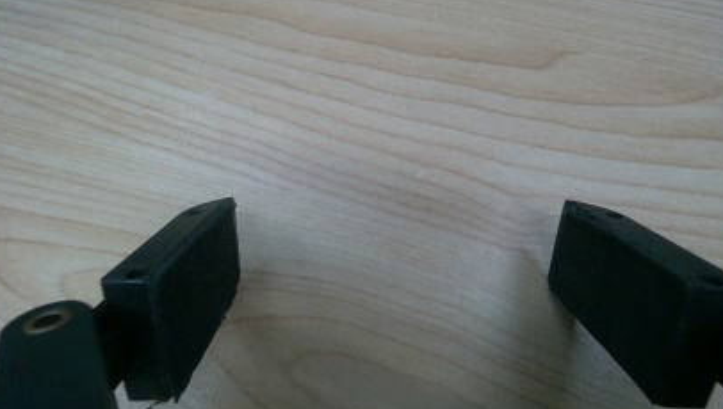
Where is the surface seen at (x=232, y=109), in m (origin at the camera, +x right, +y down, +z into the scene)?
(-0.044, -0.032, 0.130)

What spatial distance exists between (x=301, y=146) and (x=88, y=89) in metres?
0.08

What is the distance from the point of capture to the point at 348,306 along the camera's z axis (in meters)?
0.10

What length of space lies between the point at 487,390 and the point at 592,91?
105 mm

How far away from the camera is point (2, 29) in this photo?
0.15 meters

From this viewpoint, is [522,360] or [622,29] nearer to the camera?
[522,360]

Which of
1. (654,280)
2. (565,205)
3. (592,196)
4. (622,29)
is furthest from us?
(622,29)

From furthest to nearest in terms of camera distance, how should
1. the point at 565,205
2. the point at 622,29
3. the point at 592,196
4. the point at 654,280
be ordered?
the point at 622,29 → the point at 592,196 → the point at 565,205 → the point at 654,280

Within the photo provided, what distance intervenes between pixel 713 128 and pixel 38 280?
207 millimetres

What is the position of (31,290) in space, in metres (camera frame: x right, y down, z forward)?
(-0.089, 0.023, 0.102)

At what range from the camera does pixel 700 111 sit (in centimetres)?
12.8

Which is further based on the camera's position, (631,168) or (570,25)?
(570,25)

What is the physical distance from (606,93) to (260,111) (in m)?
0.12

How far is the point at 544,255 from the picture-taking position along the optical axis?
0.11 meters

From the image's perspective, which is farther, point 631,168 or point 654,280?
point 631,168

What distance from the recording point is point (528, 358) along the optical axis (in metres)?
0.09

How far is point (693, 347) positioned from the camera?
0.200ft

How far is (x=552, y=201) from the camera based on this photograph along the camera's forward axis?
0.371 feet

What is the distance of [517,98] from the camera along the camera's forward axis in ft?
0.43

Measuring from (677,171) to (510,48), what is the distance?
0.220 ft

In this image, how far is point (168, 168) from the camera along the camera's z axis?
120 millimetres

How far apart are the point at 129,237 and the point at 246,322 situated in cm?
4.4

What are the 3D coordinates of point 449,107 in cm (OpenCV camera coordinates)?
(2.9, -3.2, 12.9)
